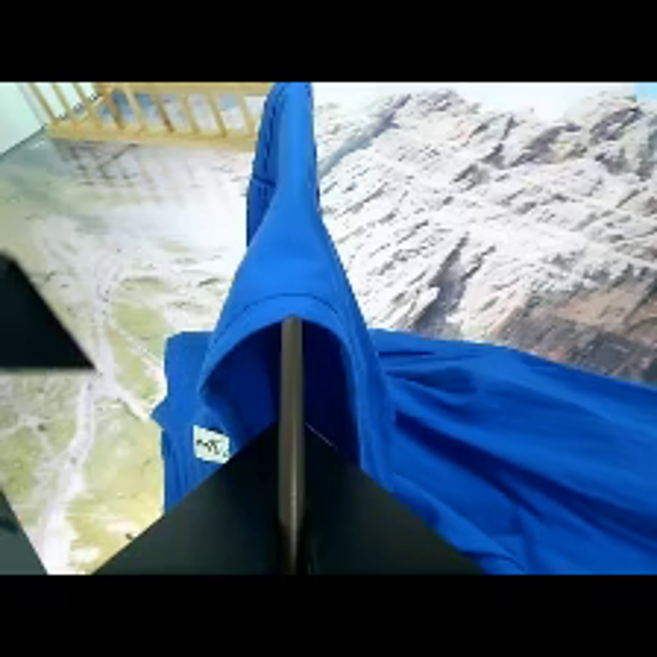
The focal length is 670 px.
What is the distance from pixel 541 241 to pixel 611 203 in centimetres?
7.6

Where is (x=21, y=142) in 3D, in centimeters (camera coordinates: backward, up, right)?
(-112.9, 37.2, -44.1)

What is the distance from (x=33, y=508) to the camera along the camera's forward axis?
0.583 m

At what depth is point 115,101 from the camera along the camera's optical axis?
3.598 ft

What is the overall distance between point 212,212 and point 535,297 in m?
0.405

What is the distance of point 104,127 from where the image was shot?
106.0cm

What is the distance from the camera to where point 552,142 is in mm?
716

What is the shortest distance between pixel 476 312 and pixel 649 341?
137 mm

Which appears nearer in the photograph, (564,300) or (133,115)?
(564,300)

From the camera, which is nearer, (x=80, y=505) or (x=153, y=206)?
(x=80, y=505)

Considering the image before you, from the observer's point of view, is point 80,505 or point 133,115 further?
point 133,115

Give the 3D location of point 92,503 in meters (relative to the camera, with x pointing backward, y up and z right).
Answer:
(-0.565, -0.117, -0.162)

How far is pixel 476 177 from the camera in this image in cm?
71.5

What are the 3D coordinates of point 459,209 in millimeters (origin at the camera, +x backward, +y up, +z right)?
(-690, 159, 178)

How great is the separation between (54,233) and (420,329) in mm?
539

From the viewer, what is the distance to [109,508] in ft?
1.830

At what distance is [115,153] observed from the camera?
992mm

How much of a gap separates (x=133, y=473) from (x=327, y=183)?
41.4 cm

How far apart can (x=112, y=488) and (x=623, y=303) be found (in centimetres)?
44.9

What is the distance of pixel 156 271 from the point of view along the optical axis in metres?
0.772

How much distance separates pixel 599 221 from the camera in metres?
0.619
